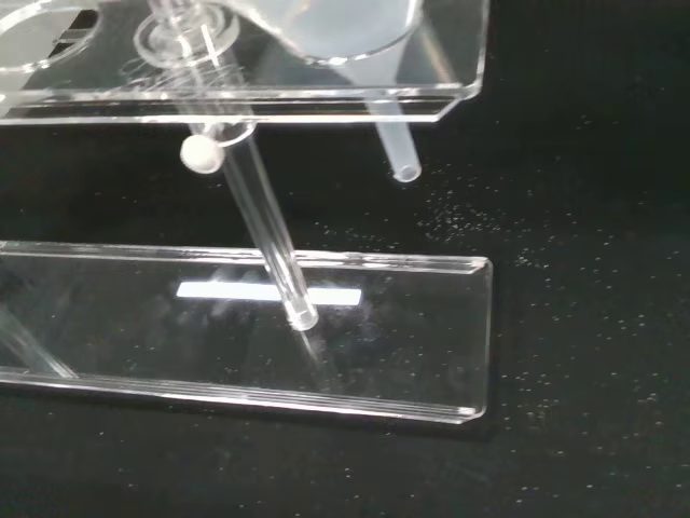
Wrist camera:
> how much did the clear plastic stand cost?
I can't tell what the stand cost from a photo.
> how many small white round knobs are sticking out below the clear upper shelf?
There is one small white round knob.
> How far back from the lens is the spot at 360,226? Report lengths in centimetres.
~40.8 centimetres
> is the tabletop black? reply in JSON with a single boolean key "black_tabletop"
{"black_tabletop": true}
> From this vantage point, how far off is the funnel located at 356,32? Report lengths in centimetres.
~19.0 centimetres
